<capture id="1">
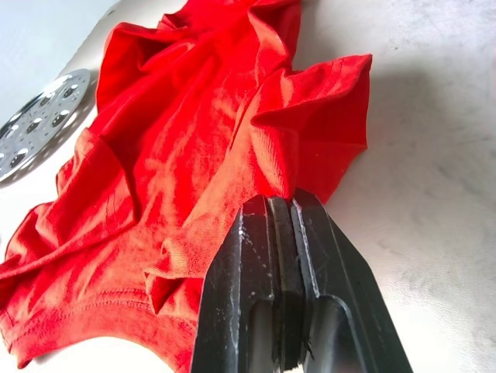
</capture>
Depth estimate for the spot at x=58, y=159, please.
30.9cm.
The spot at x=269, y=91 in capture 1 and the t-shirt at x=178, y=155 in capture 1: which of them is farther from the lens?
The t-shirt at x=178, y=155 in capture 1.
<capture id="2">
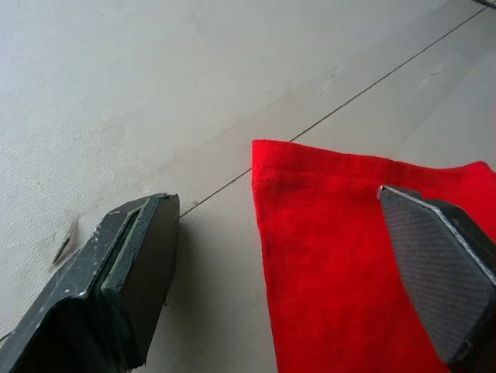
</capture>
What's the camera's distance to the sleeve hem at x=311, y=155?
11.5cm.
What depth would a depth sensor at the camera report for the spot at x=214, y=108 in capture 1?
21.9cm.
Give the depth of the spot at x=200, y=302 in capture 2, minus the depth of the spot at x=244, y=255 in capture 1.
2.9cm.
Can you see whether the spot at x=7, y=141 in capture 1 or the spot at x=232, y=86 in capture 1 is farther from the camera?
The spot at x=7, y=141 in capture 1.
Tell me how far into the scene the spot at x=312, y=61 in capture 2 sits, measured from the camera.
16.8cm.
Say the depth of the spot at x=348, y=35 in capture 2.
19.2cm.
